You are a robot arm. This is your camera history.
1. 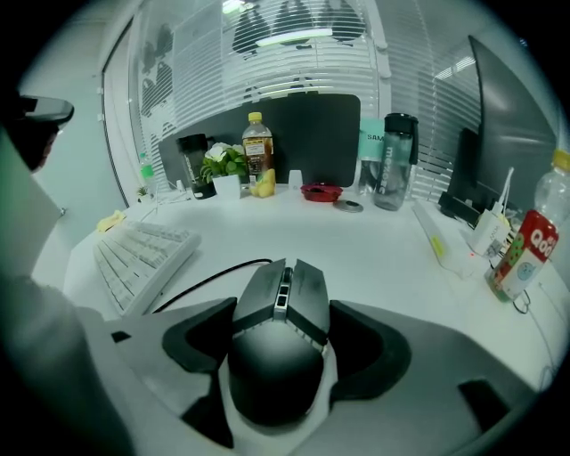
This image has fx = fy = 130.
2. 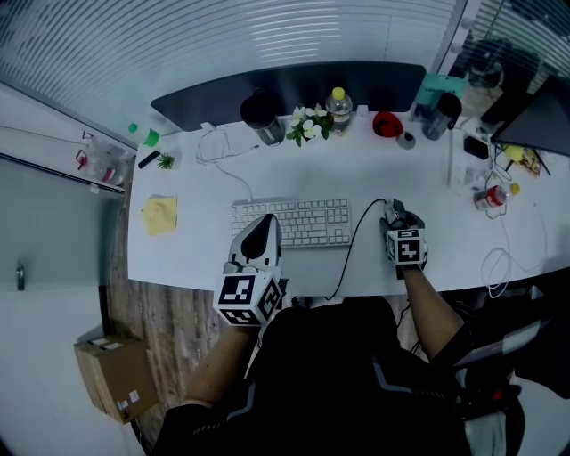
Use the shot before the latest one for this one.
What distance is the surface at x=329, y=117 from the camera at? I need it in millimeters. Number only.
256
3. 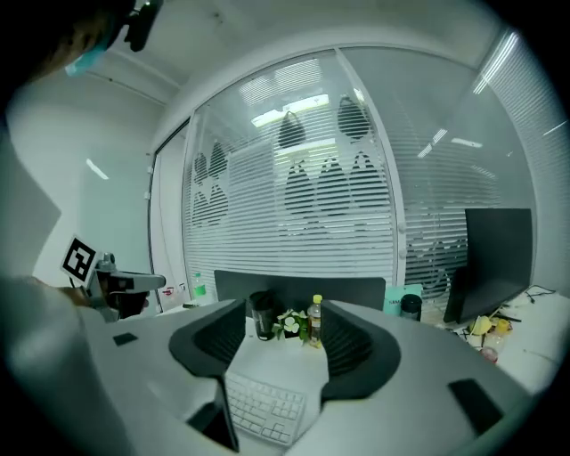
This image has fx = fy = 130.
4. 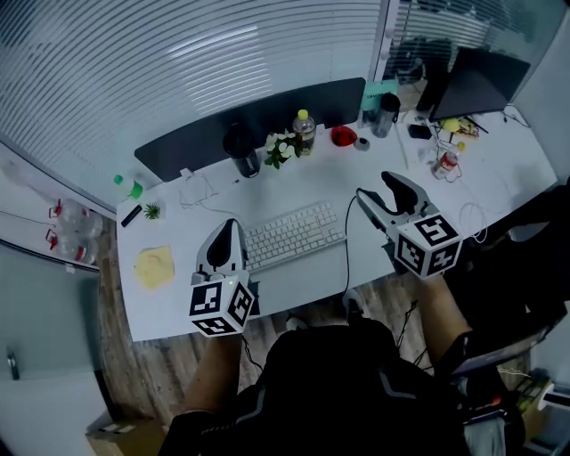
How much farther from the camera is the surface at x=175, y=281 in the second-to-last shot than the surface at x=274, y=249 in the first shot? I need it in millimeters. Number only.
1064
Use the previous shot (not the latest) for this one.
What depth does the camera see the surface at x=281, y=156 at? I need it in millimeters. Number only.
608
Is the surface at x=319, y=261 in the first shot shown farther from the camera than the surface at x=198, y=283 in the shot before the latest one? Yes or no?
No
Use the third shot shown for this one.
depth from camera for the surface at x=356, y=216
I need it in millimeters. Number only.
488
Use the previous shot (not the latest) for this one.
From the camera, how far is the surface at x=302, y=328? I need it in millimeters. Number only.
398
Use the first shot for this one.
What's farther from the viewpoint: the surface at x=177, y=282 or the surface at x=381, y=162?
surface at x=381, y=162
